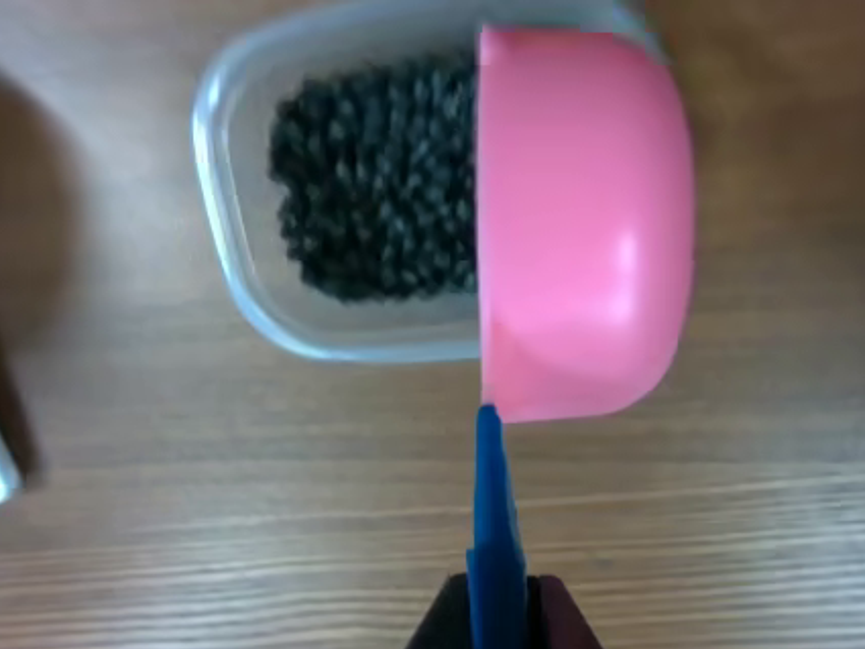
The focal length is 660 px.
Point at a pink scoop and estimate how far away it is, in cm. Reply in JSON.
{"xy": [585, 139], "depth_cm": 15.1}
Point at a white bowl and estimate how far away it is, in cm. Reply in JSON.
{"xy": [322, 41], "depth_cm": 21.6}
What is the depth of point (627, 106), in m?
0.151
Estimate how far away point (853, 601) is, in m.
0.341
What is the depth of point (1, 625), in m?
0.380
